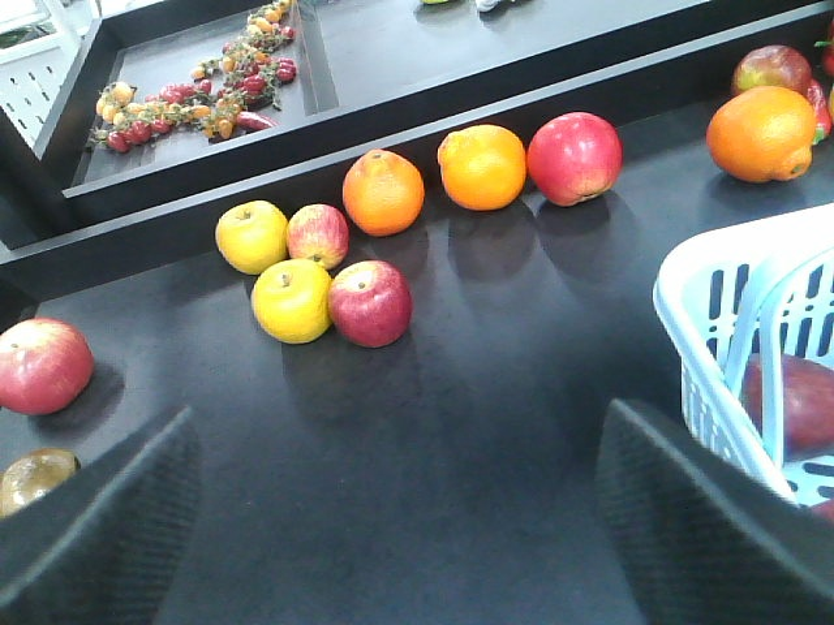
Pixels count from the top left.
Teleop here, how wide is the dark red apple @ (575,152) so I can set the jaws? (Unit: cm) Roughly 9 cm.
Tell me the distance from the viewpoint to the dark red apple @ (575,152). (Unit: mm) Roughly 637 mm.
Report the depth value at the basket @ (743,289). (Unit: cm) Roughly 43 cm.
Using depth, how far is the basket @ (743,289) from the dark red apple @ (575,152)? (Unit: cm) Roughly 25 cm.
